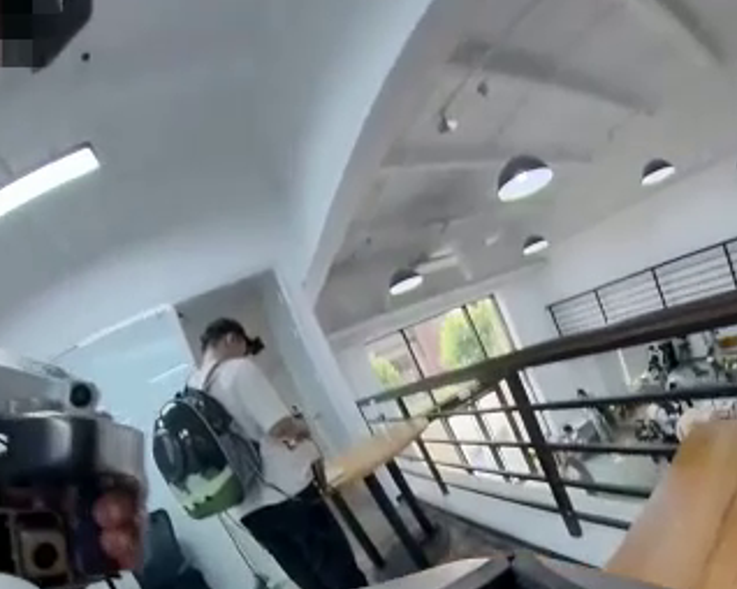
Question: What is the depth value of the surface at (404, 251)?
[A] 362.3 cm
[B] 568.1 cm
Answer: [B]

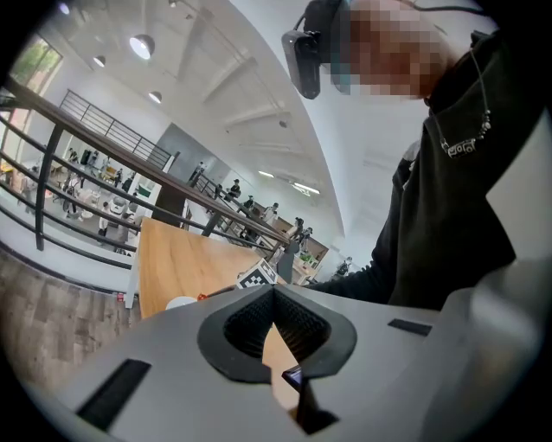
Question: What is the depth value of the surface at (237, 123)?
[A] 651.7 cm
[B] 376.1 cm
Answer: [B]

